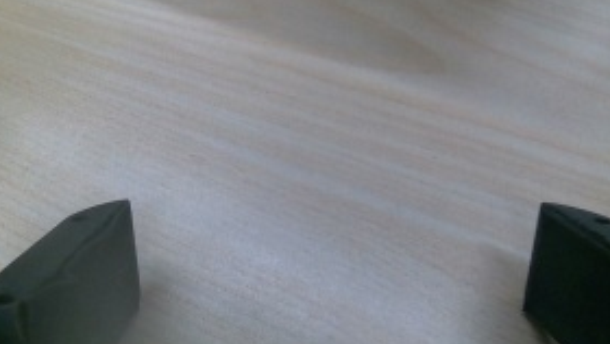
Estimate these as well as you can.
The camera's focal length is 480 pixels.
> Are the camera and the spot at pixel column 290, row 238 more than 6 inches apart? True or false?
false
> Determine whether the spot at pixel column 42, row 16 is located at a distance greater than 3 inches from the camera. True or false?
true
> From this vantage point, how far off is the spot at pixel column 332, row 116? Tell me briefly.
Around 5.2 inches.
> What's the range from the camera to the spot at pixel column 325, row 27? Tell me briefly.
Estimated at 5.9 inches.
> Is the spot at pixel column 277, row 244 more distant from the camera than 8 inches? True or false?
false
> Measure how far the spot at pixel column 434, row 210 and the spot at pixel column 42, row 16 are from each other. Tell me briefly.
5.2 inches
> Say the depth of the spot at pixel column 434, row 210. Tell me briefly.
Maybe 4.6 inches.
